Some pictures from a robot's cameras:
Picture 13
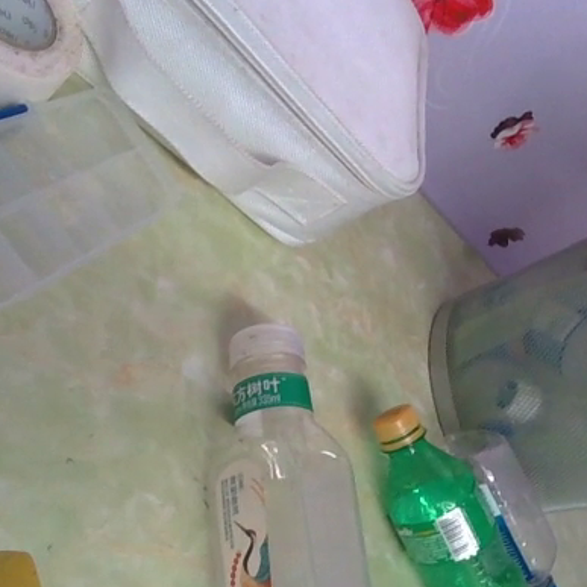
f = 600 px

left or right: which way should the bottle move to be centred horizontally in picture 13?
left
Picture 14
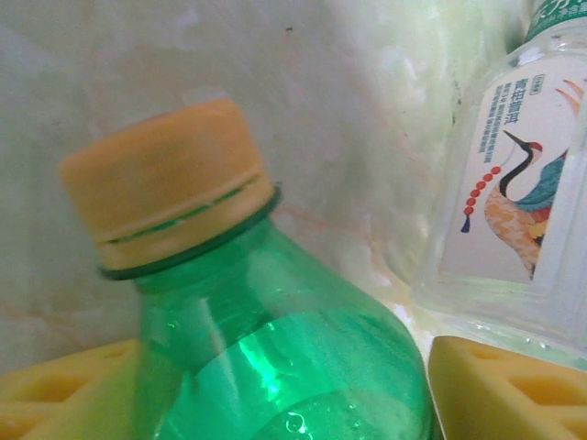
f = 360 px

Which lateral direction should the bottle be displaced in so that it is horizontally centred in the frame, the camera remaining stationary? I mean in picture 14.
left
